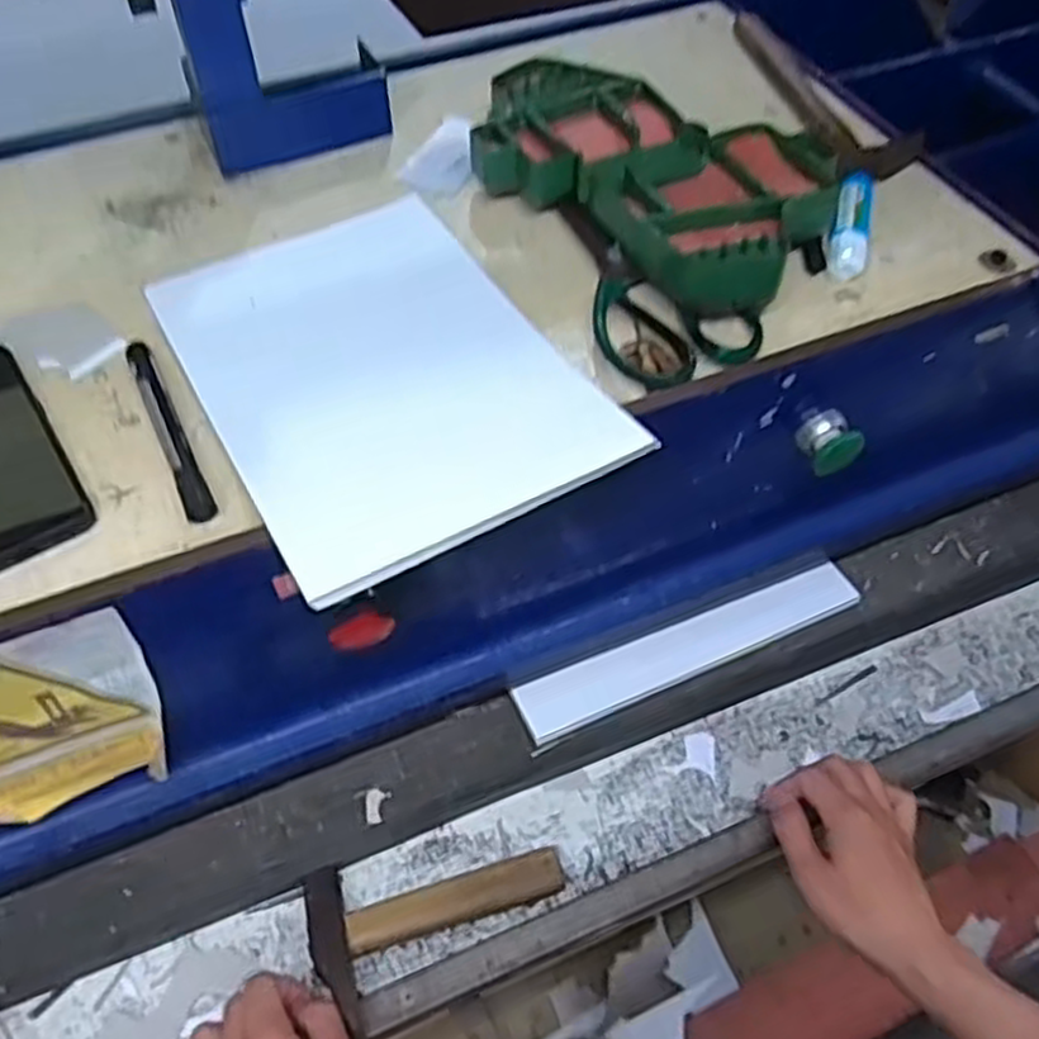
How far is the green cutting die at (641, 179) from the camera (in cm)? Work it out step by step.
Edge pixels: (472, 132), (818, 242)
Real span across the line of sight ≈ 25.2 cm
Span in pixels = sqrt((818 - 472)^2 + (242 - 132)^2) = 363 px
Focal length ≈ 930 px
Distance = focal length * real span / span in pixels = 930 * 25.2 / 363 = 64.6 cm
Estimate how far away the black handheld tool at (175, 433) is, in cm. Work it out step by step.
Edge pixels: (129, 344), (206, 522)
Real span across the line of sight ≈ 11.0 cm
Span in pixels = sqrt((206 - 129)^2 + (522 - 344)^2) = 194 px
Distance = focal length * real span / span in pixels = 930 * 11.0 / 194 = 52.7 cm
